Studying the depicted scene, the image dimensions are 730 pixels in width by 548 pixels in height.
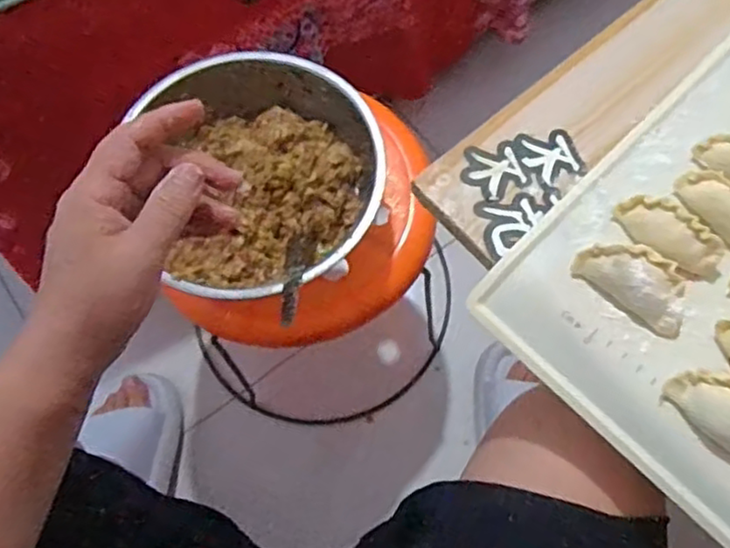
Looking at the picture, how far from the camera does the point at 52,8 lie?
22.57 inches

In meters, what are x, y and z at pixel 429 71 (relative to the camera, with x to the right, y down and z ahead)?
(0.090, -0.280, 0.923)

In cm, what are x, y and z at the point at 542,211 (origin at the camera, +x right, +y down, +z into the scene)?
(10.2, -3.6, 38.3)

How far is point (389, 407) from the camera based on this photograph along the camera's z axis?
0.89m

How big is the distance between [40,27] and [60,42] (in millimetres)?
23

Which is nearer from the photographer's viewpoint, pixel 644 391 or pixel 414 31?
pixel 644 391

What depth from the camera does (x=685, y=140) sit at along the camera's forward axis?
0.39 metres

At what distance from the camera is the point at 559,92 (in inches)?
16.27

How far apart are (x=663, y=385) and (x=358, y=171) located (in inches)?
14.02

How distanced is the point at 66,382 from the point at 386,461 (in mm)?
589

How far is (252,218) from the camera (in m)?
0.61

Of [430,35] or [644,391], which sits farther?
[430,35]

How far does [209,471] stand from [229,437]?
4.5cm

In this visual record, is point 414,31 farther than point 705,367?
Yes

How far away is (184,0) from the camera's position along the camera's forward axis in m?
0.64

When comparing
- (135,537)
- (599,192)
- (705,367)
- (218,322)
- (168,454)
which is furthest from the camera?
(168,454)

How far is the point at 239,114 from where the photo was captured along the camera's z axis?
65.9 centimetres

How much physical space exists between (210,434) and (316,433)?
5.12 inches

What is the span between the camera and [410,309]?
902 millimetres

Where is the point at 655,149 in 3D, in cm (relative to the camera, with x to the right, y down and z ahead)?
(17.4, -7.5, 39.2)

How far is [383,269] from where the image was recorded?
0.63 metres

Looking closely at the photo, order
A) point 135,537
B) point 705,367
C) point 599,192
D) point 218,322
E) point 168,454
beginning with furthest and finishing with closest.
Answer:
point 168,454
point 218,322
point 135,537
point 599,192
point 705,367

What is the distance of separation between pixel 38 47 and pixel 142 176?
1.067ft
